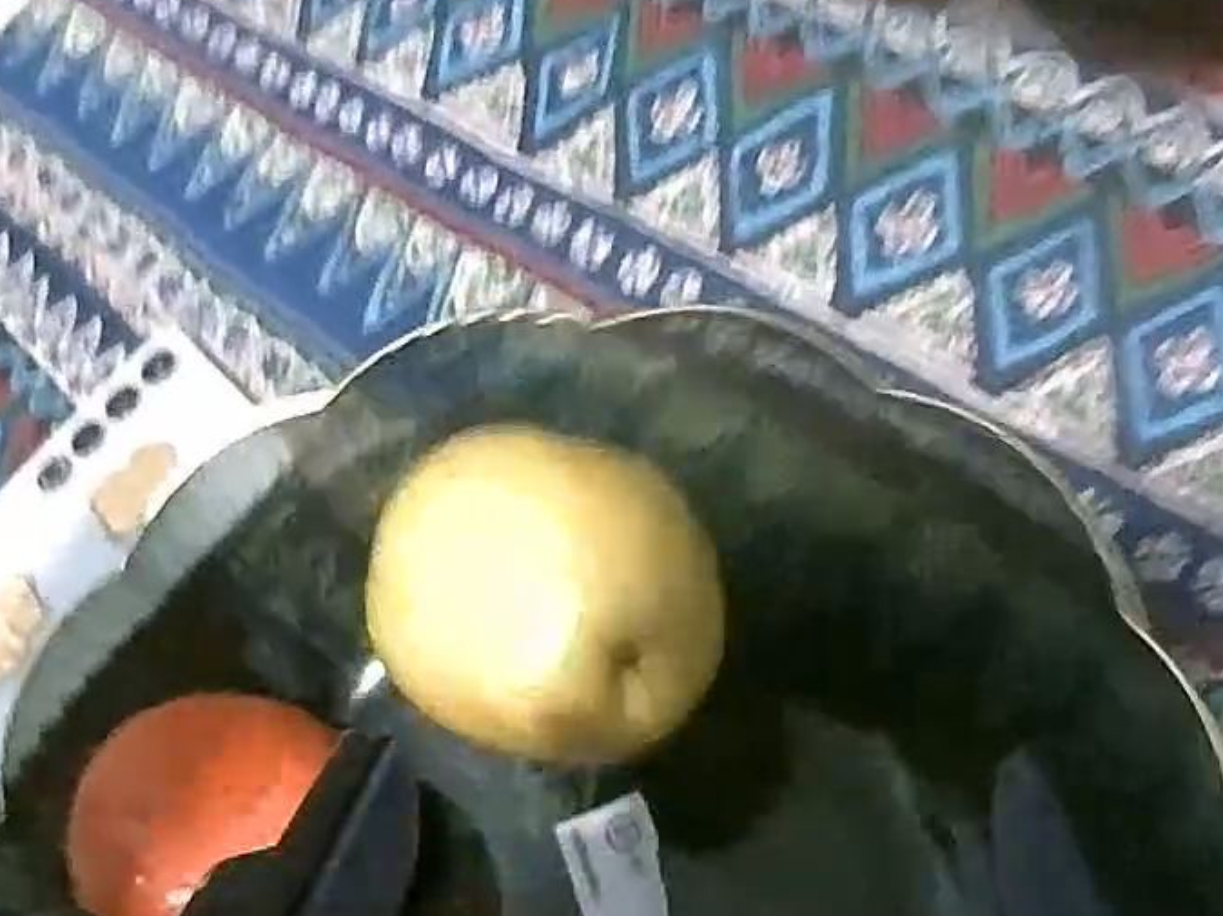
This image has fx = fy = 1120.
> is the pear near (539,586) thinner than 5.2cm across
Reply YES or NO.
NO.
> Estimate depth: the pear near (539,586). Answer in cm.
It's 19.2cm away.
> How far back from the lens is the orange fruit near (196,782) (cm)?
That's 19.0cm.
